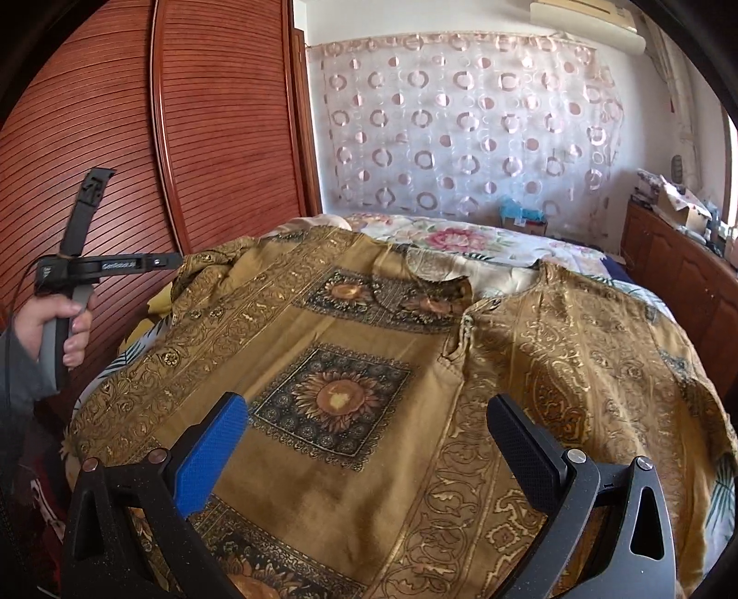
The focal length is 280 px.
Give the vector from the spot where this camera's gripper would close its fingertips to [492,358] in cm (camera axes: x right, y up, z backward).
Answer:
(7.5, 1.1, -3.7)

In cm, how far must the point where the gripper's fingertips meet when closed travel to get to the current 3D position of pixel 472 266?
17.9

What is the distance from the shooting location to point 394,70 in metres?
1.435

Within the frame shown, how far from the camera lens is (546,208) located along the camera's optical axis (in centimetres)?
156.3

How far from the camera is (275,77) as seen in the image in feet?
2.773

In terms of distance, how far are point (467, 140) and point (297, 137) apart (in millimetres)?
1129

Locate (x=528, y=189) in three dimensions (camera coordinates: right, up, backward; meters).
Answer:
(1.050, 0.839, -1.568)

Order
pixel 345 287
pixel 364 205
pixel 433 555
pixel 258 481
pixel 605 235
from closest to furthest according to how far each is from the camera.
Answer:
1. pixel 433 555
2. pixel 258 481
3. pixel 345 287
4. pixel 605 235
5. pixel 364 205

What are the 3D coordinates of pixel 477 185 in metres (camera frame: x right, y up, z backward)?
(0.721, 0.880, -1.705)

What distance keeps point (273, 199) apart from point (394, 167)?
1.126 meters

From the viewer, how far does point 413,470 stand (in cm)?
12.3

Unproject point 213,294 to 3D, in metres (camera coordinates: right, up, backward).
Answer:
(-0.156, 0.022, -0.259)

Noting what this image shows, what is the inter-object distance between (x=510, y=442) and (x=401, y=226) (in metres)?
1.181

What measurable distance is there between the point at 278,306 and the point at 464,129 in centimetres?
190.2

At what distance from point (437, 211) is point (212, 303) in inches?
75.50

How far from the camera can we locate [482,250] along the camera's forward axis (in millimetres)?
962

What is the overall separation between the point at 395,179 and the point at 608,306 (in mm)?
1971

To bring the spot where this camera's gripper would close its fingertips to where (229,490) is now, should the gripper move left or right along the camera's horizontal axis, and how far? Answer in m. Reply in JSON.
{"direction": "left", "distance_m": 0.076}

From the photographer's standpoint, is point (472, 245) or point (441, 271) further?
point (472, 245)

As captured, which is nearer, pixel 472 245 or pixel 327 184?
pixel 472 245

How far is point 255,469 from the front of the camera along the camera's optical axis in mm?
130

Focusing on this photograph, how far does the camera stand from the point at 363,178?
6.543ft

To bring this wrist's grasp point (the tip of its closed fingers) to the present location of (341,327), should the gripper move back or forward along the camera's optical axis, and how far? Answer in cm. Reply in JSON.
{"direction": "forward", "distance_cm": 8.1}

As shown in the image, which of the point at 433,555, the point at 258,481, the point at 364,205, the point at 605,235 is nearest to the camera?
the point at 433,555

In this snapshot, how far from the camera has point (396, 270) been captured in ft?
0.876

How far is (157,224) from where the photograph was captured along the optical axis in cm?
62.5
